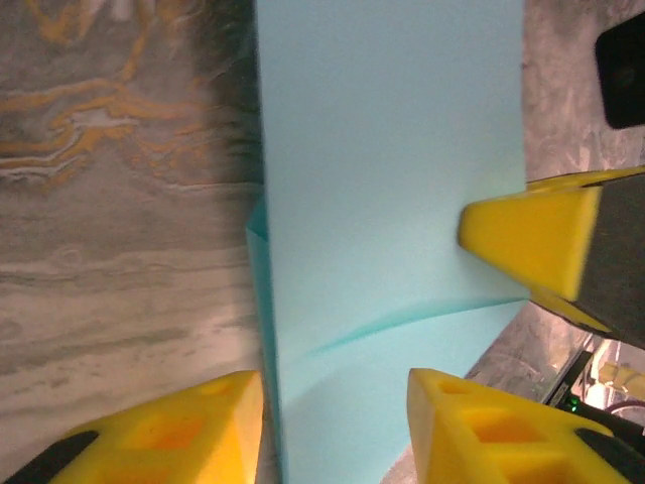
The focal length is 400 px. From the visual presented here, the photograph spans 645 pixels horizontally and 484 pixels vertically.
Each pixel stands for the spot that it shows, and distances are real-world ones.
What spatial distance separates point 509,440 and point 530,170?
0.661 feet

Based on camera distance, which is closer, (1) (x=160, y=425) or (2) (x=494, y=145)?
(1) (x=160, y=425)

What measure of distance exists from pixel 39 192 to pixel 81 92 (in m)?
0.020

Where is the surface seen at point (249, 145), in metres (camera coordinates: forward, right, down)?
(0.101, -0.020, -0.025)

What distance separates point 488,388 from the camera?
0.257 feet

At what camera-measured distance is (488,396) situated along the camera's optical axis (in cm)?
7.4

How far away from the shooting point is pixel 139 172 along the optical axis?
83 millimetres

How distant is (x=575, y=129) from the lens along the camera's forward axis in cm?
28.0

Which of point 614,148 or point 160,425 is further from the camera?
point 614,148

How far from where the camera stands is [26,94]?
6.8 centimetres

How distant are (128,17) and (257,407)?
0.085 m

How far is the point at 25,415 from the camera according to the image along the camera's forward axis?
7.7 cm

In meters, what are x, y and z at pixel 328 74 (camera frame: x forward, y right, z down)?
(0.109, 0.000, -0.046)

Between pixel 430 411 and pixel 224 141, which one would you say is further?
pixel 224 141

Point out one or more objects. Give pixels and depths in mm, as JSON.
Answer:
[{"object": "paper", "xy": [393, 182], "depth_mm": 124}]

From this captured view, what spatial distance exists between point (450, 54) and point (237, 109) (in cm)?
7.7

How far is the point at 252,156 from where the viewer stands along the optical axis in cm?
10.2

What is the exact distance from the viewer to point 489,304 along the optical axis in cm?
15.2
